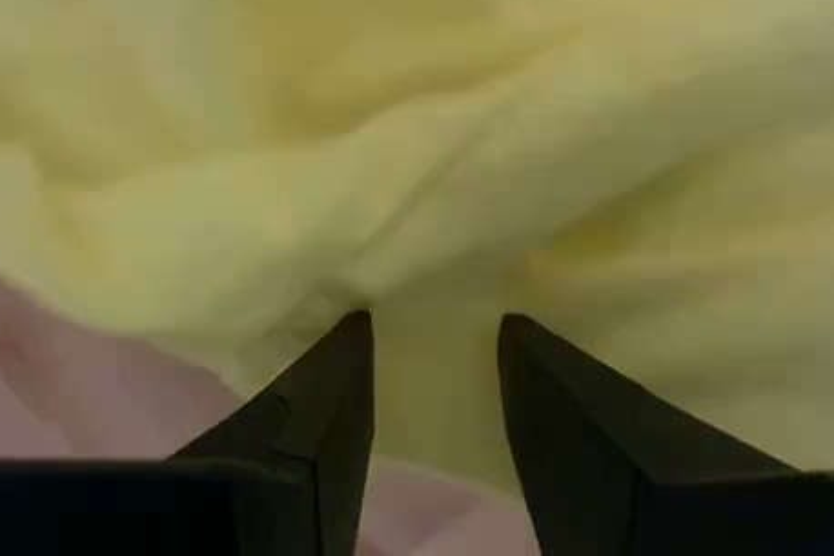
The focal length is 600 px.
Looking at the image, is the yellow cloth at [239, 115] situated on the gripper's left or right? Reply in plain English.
The lateral correction needed for the yellow cloth at [239, 115] is to the left.
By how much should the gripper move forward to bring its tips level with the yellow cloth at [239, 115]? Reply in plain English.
Measured along the approach axis, the fingertips are short of the yellow cloth at [239, 115] by 0.031 metres.
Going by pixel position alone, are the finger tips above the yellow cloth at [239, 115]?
No.
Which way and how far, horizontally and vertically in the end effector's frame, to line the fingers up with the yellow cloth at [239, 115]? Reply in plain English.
To center the yellow cloth at [239, 115] on the tool axis, the gripper moves 0.041 metres to the left and 0.034 metres up.
